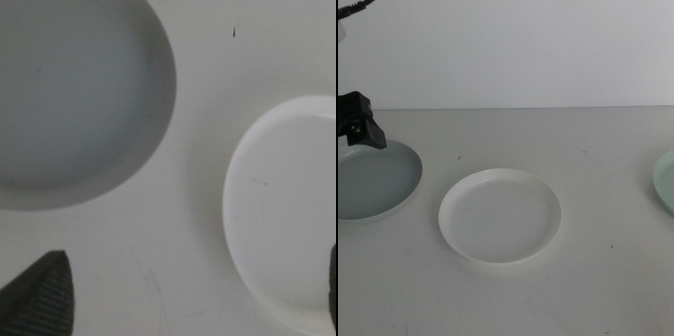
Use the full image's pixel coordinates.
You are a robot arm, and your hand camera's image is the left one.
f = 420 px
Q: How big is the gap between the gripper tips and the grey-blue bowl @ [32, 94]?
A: That's about 216 mm.
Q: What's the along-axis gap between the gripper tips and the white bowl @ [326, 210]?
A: The white bowl @ [326, 210] is 209 mm ahead.
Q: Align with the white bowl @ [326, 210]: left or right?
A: Going by the photo, right.
